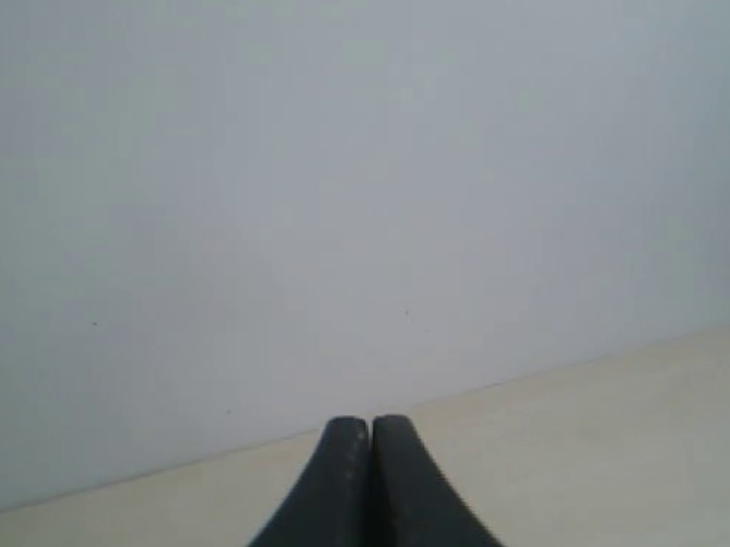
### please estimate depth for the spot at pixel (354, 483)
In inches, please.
Maybe 3.7 in.

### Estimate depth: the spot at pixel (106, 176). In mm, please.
The camera is 597 mm from the spot at pixel (106, 176).

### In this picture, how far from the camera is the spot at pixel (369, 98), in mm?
Estimated at 586 mm.

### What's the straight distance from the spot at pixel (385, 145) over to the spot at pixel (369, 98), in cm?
Around 4.2 cm, point to point.

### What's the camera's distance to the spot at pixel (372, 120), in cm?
Somewhere near 59.4 cm.

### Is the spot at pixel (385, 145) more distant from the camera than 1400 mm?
no

